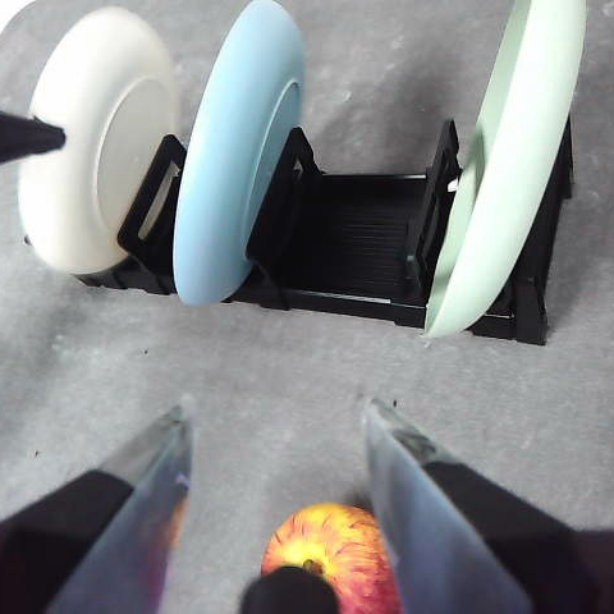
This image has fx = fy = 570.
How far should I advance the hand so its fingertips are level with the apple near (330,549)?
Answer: Along where the gripper points, the separation between its tips and the apple near (330,549) is 4.0 in.
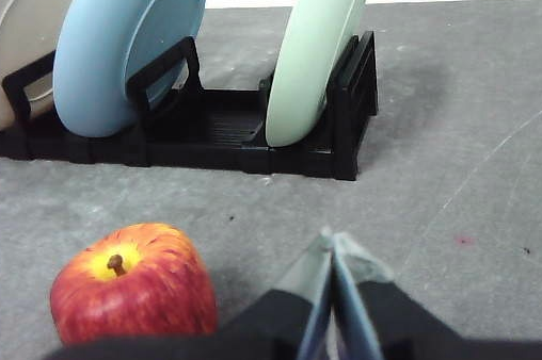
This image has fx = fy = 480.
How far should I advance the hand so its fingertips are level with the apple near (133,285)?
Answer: Along where the gripper points, the separation between its tips and the apple near (133,285) is 2.2 in.
